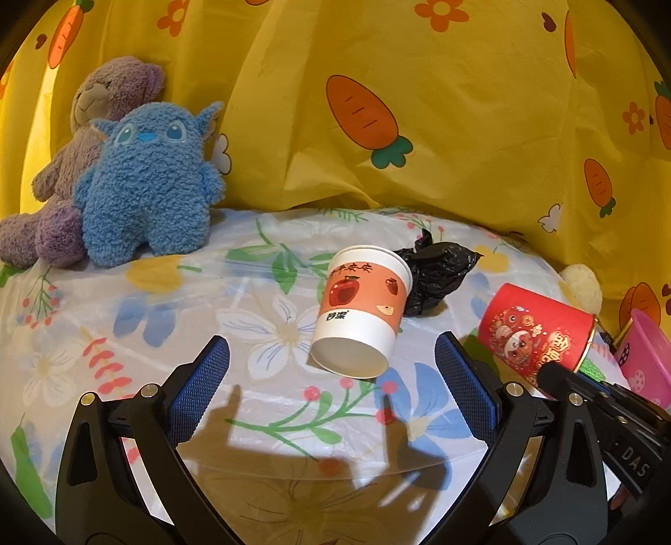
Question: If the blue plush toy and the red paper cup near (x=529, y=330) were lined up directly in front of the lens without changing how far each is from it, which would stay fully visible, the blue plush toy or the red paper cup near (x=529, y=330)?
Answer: the red paper cup

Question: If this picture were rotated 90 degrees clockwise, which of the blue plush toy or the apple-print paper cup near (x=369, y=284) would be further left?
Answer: the apple-print paper cup

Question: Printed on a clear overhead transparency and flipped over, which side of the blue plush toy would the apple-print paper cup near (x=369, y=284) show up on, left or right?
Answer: left

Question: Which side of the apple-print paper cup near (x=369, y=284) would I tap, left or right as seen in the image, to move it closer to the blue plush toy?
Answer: right

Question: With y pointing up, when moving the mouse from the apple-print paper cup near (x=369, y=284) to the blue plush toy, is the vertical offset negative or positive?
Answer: positive

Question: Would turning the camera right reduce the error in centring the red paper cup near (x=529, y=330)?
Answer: yes

